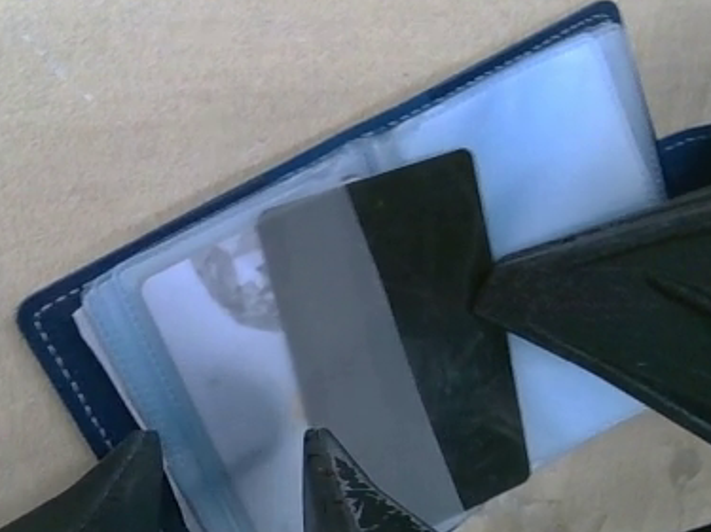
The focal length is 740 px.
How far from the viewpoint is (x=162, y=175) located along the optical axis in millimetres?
149

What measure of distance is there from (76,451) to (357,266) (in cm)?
7.2

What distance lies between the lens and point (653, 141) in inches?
8.02

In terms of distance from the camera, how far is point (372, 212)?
6.50 inches

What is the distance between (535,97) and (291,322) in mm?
80

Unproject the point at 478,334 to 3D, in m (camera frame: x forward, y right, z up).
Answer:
(0.180, 0.029, -0.017)

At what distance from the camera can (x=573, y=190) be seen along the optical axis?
188 mm

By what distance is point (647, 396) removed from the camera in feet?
0.52

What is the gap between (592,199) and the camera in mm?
191

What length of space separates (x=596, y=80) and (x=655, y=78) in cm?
2.9

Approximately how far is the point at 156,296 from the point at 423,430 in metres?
0.07

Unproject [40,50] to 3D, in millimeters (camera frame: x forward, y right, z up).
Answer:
(136, -59, 41)

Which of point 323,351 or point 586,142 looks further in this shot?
point 586,142

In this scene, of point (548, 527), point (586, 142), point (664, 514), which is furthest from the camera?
point (664, 514)

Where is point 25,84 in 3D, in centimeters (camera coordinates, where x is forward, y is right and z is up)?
(13.6, -6.2, 3.4)

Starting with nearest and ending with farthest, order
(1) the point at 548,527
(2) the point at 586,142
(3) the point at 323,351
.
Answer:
(3) the point at 323,351 < (2) the point at 586,142 < (1) the point at 548,527

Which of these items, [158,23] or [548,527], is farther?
[548,527]

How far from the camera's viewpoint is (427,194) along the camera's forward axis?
0.17 m

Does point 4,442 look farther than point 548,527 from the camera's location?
No

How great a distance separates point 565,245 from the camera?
16.5cm

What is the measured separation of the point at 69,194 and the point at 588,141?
123 mm

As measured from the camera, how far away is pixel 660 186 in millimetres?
202

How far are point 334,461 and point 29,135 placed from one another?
0.274 feet
